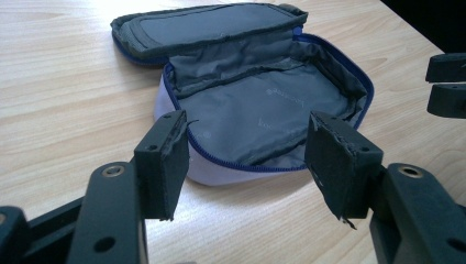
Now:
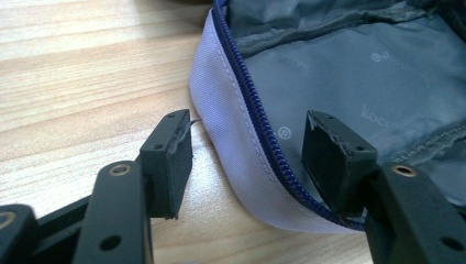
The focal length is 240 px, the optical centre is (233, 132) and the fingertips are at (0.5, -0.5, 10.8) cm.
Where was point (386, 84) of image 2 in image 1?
[275, 106]
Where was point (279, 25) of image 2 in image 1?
[208, 77]
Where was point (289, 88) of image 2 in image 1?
[212, 112]
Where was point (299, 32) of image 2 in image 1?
[219, 80]
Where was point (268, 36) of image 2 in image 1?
[200, 84]
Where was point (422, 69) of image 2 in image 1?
[299, 97]
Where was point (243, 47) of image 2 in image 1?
[185, 91]
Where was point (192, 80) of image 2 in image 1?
[155, 111]
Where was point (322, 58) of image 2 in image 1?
[234, 94]
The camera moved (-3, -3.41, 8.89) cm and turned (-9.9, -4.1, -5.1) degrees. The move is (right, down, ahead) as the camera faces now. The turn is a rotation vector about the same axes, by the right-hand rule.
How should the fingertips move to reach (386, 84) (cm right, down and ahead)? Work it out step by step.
Match in image 1: (275, 106)
Lens distortion: small
Corrected for the turn = (275, 106) rotated by (9.9, 4.1, 5.1) degrees = (299, 67)
Shift in x = 299 - 386 = -87 px
Pixels from centre = 299 - 233 = 66 px
Depth = (focal length · move right - pixels from centre · move ahead) / shift = (240 · (-3) - 66 · 8.89) / (-87) = (-720 - 586.74) / (-87) = -1306.74 / (-87) = 15.0 cm
Right of the camera ≈ 9.7 cm
Down from the camera ≈ -3.1 cm
Offset = (right, down, depth) - fingertips = (9.7, -3.1, 15.0) - (0.5, -0.5, 10.8) = (9.2, -2.6, 4.2) cm
Between the fingers? no
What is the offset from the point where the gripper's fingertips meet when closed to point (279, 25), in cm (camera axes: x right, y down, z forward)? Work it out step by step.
Match in image 1: (208, 77)
Lens distortion: small
Corrected for the turn = (208, 77) rotated by (9.9, 4.1, 5.1) degrees = (231, 30)
Shift in x = 231 - 279 = -48 px
Pixels from centre = 231 - 233 = -2 px
Depth = (focal length · move right - pixels from centre · move ahead) / shift = (240 · (-3) - (-2) · 8.89) / (-48) = (-720 - (-17.78)) / (-48) = -702.22 / (-48) = 14.6 cm
Right of the camera = (x - centre x) · depth / focal length = (279 - 233) · 14.6 / 240 = 2.8 cm
Down from the camera = (y - centre y) · depth / focal length = (25 - 132) · 14.6 / 240 = -6.5 cm
Offset = (right, down, depth) - fingertips = (2.8, -6.5, 14.6) - (0.5, -0.5, 10.8) = (2.3, -6.0, 3.8) cm
Between the fingers? no
